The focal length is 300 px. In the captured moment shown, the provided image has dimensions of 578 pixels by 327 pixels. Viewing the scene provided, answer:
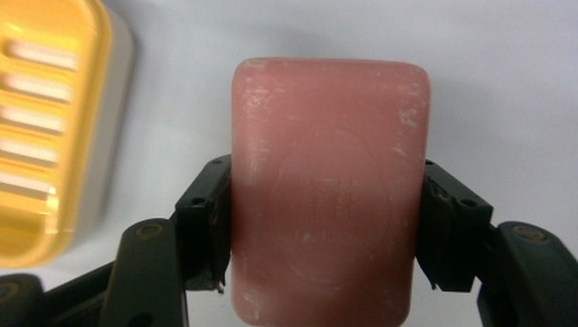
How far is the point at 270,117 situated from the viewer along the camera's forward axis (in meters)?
0.063

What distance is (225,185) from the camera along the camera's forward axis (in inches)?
3.01

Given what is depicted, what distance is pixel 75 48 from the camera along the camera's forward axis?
0.501 feet

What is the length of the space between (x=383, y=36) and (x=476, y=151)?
82 mm

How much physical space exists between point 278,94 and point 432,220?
4.8 centimetres

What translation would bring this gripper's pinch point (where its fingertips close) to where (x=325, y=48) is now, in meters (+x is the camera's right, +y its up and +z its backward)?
(0.011, 0.070, -0.050)

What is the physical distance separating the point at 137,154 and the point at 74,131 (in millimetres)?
38

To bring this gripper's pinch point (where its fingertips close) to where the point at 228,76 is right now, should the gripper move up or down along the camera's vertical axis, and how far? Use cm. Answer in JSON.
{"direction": "up", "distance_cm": 5.4}

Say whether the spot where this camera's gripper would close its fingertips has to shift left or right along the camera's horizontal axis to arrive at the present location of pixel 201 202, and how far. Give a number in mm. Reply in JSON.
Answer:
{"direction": "left", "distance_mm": 30}

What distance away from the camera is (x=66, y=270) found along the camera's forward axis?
169 millimetres

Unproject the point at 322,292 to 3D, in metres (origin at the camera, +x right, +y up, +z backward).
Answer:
(0.008, -0.031, -0.071)

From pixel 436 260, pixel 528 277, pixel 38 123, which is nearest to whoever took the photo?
pixel 528 277

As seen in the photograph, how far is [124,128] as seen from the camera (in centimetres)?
16.4

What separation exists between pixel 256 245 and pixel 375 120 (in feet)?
0.132

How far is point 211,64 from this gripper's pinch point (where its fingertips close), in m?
0.094

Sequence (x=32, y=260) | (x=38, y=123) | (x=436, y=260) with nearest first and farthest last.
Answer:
(x=436, y=260), (x=32, y=260), (x=38, y=123)

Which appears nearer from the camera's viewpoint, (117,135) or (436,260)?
(436,260)

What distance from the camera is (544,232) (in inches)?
2.51

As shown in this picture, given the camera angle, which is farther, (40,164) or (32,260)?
(40,164)

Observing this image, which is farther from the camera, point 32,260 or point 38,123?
point 38,123

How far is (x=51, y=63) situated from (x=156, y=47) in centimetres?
5.3

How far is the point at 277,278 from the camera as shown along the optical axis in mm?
72

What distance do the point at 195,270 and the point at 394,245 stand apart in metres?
0.047

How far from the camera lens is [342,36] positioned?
6.38 inches

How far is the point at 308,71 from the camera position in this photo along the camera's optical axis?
63mm

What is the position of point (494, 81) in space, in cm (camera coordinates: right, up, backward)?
(11.4, 4.5, -16.3)

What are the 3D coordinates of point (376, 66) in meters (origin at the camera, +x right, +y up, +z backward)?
(0.019, 0.021, -0.065)
